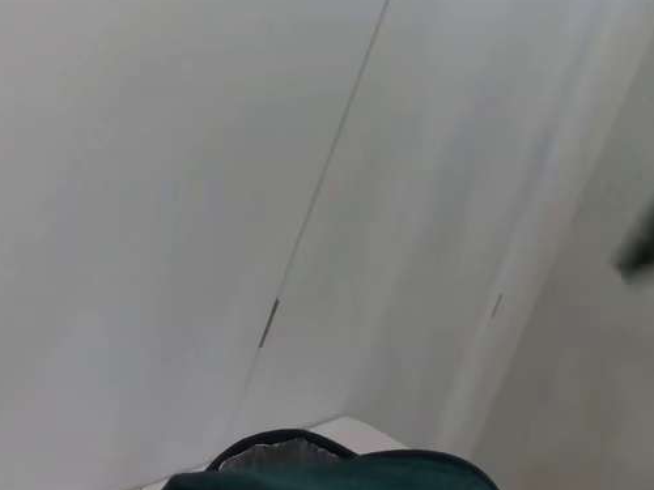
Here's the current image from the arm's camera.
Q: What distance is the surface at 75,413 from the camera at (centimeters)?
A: 46.3 centimeters
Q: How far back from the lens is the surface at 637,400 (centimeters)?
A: 150.2 centimeters
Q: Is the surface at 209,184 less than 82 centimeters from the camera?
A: yes
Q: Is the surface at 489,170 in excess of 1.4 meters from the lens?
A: no
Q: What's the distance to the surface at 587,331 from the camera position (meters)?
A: 1.544 meters
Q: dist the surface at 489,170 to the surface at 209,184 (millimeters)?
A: 543 millimeters
